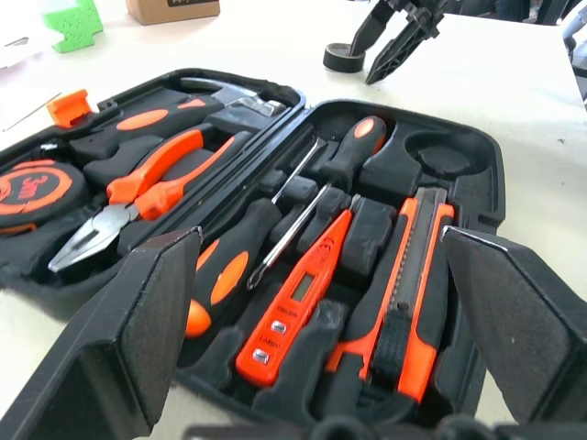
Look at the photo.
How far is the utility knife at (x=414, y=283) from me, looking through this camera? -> 17.1 cm
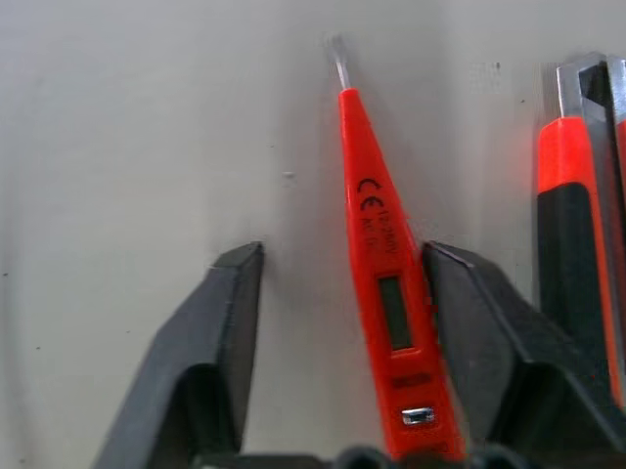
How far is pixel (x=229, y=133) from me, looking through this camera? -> 10.8 cm
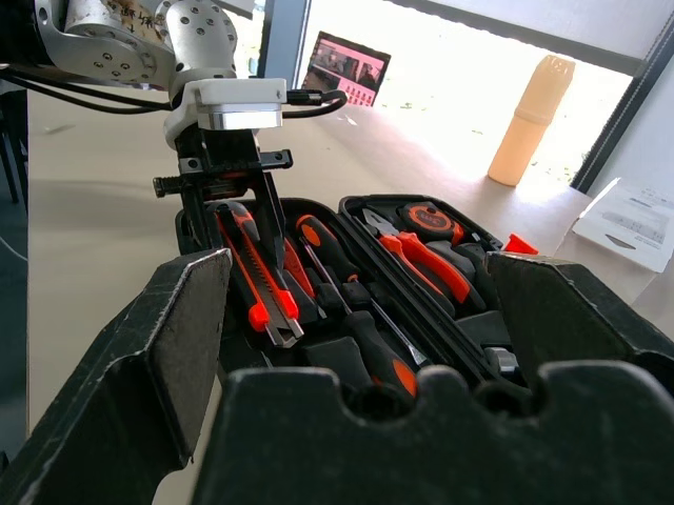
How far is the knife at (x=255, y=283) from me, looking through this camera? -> 27.3 cm
